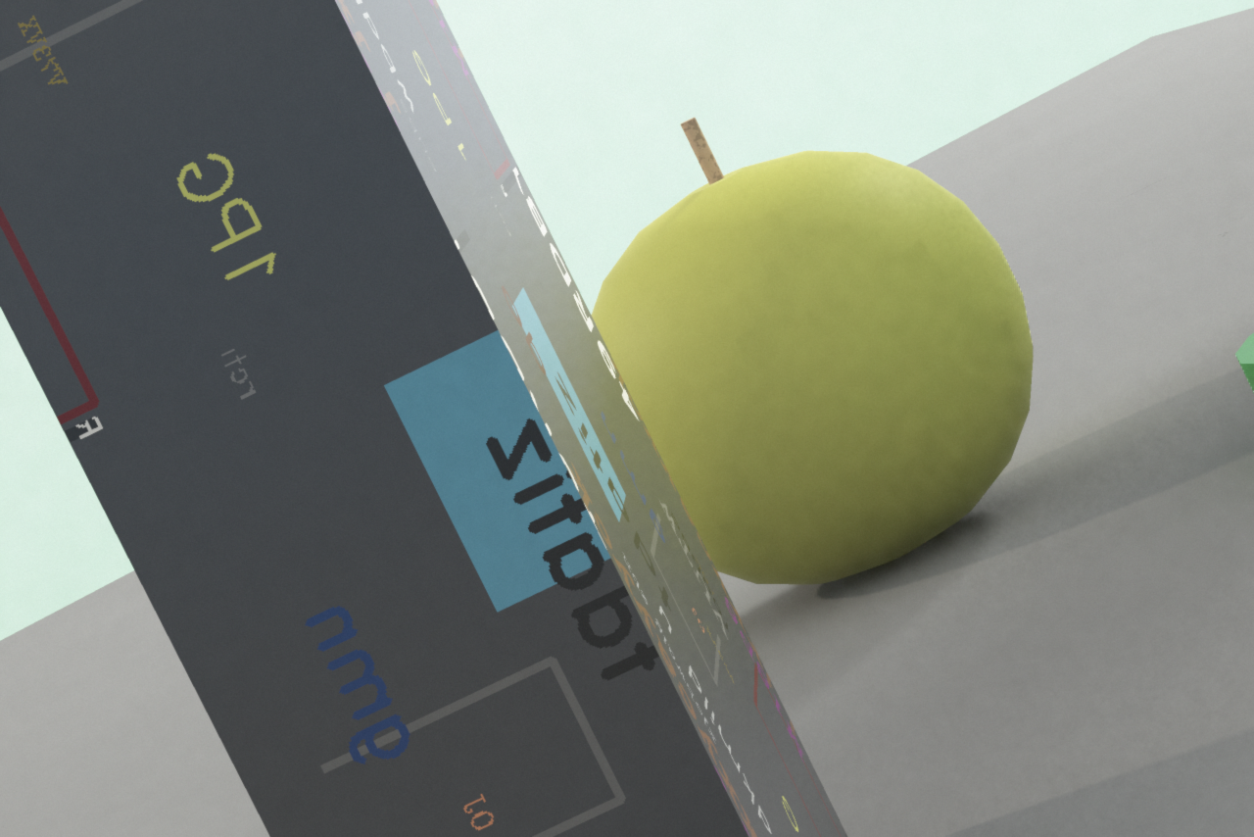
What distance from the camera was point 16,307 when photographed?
1.165 ft

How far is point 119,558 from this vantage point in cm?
333.1

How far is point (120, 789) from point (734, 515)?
0.702ft

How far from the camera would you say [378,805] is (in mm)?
360

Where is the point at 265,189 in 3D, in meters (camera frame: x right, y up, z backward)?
(-0.031, 0.020, -0.353)

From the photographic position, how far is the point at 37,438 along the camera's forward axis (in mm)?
3316

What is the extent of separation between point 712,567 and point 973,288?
0.538 ft

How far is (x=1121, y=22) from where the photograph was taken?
348.3 cm

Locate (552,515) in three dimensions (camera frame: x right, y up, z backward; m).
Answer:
(-0.007, -0.008, -0.356)

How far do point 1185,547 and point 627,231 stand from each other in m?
2.885

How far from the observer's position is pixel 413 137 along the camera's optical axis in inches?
14.15

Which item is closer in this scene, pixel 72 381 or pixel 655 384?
pixel 72 381

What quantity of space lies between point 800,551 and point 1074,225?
1.061 ft

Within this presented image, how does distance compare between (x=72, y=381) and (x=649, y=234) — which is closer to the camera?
(x=72, y=381)

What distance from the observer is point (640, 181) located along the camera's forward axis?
340.6 cm

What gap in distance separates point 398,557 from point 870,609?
23.8 centimetres

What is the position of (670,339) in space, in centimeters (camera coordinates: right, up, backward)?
(0.6, 1.1, -59.1)

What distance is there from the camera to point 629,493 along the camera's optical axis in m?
0.395

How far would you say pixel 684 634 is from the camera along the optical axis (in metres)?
0.384
